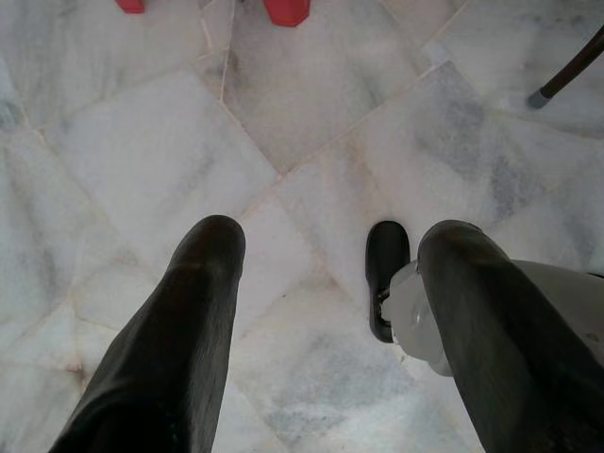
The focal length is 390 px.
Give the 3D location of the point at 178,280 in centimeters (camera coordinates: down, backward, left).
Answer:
(1.0, -7.1, 2.3)

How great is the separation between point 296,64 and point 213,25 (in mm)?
161

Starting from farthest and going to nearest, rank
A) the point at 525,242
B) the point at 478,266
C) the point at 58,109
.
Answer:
the point at 58,109
the point at 525,242
the point at 478,266

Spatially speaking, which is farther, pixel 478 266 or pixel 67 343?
pixel 67 343

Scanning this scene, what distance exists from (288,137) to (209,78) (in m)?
0.172

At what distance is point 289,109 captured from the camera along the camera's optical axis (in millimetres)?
649

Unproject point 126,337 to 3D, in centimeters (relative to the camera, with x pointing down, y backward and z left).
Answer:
(1.8, -6.1, 2.8)

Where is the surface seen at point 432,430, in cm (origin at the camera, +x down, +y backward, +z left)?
(33.7, -63.0, -21.2)

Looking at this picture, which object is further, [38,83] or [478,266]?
[38,83]

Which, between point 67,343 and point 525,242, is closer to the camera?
point 525,242

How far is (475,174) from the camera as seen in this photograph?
0.624 meters

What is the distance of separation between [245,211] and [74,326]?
0.380 metres

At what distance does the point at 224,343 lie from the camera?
3.26 inches

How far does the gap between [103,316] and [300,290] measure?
14.17 inches

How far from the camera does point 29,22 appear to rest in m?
0.696

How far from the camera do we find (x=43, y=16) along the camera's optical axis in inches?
27.25

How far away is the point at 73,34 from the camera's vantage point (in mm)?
687

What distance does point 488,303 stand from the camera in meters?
0.070

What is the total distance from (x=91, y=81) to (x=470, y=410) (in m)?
0.793

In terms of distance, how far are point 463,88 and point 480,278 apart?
638mm

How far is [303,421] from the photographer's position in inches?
25.65

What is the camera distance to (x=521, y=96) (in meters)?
0.615

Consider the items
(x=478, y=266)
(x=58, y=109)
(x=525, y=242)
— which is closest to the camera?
(x=478, y=266)
